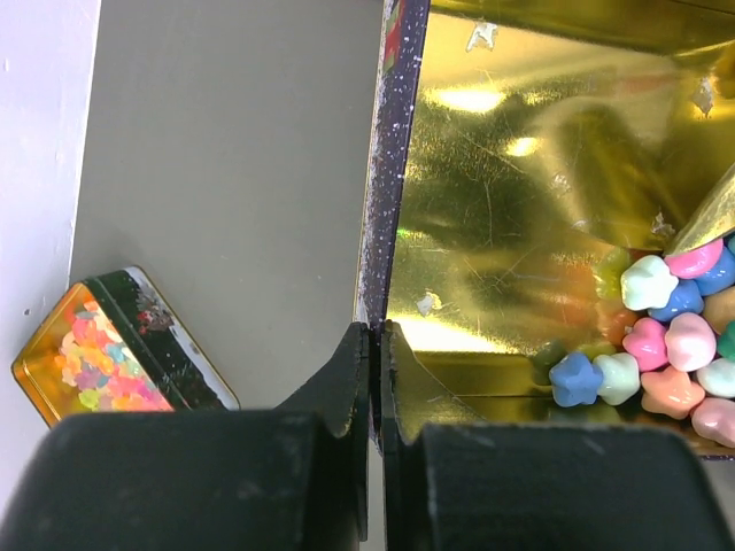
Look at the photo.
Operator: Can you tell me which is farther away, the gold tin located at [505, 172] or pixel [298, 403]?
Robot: The gold tin located at [505, 172]
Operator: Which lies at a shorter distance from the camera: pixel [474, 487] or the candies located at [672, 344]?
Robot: Pixel [474, 487]
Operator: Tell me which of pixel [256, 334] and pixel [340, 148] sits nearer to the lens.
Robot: Pixel [340, 148]
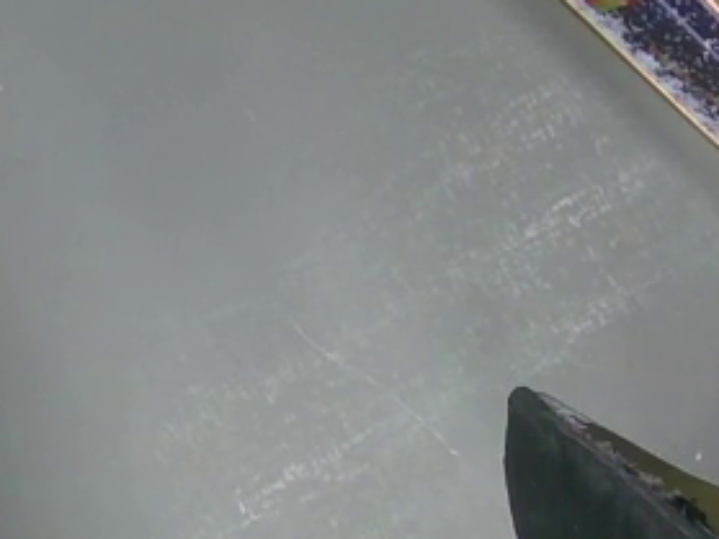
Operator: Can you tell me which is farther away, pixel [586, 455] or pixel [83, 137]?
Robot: Pixel [83, 137]
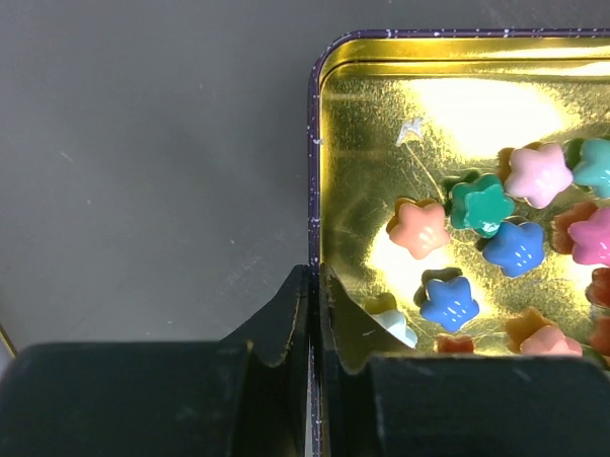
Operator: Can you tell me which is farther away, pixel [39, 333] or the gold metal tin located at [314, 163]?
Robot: Pixel [39, 333]
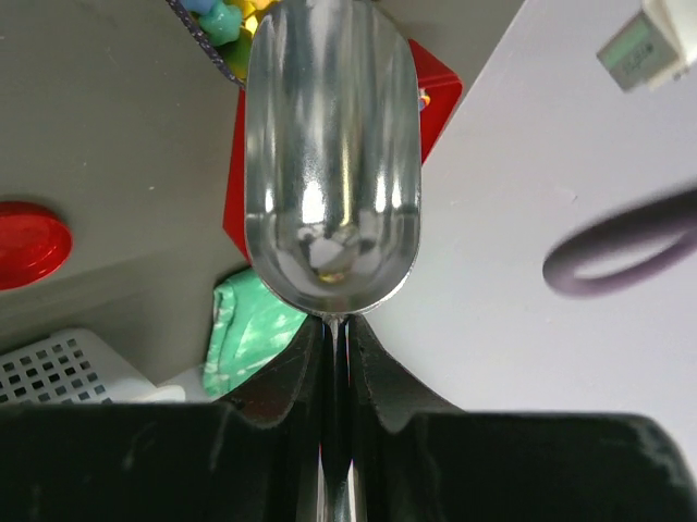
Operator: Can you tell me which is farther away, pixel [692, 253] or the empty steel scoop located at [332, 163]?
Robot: Pixel [692, 253]
